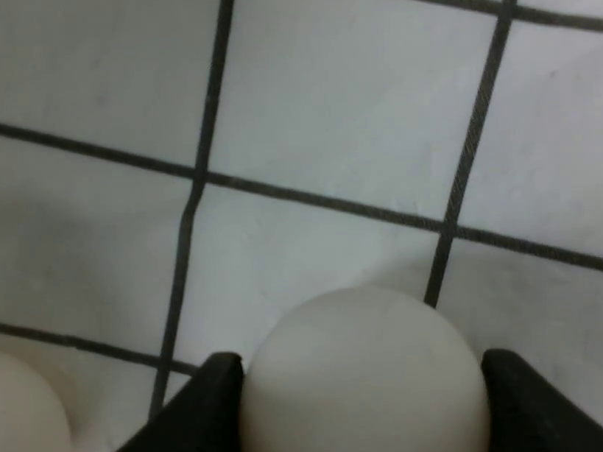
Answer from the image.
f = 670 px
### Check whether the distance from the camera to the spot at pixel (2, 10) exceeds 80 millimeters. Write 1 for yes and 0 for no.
1

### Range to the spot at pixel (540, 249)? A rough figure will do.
12 centimeters.

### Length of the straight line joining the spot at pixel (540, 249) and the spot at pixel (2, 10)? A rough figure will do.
11 centimeters.

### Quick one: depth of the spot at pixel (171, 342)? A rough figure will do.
13 centimeters.

